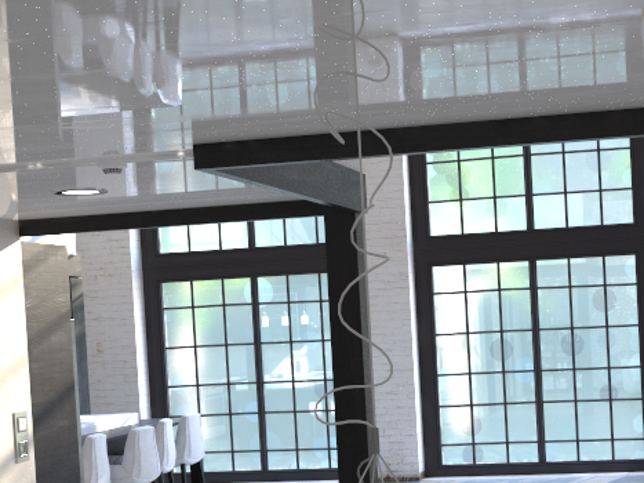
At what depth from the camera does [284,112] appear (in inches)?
143

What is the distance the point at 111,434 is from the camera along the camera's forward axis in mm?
9944

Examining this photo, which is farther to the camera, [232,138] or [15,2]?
[232,138]

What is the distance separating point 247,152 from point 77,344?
7474 millimetres

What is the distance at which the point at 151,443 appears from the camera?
9.59 m

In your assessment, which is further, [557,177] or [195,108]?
[557,177]

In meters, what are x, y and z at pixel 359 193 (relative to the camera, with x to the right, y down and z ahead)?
(0.18, -0.23, 6.00)

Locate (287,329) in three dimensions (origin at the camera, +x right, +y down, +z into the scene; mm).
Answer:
(-364, 940, 13189)

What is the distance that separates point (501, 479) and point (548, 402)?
95 cm

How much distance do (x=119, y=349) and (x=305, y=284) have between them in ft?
6.97

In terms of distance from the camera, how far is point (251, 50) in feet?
9.23

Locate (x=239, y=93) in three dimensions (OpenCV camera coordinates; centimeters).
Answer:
(-21, -39, 331)

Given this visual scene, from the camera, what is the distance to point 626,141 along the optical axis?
12.2 m

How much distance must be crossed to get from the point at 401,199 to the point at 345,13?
10078 mm

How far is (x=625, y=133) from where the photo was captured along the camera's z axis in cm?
377

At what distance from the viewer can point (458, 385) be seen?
12606 millimetres

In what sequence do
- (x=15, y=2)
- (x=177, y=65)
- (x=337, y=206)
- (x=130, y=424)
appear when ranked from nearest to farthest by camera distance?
(x=15, y=2), (x=177, y=65), (x=337, y=206), (x=130, y=424)

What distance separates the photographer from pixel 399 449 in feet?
40.8

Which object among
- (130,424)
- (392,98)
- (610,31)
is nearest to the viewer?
(610,31)

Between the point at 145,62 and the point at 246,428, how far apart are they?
10.6 m

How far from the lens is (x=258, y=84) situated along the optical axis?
126 inches

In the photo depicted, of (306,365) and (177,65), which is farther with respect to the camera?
(306,365)

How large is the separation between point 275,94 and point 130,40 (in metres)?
0.71
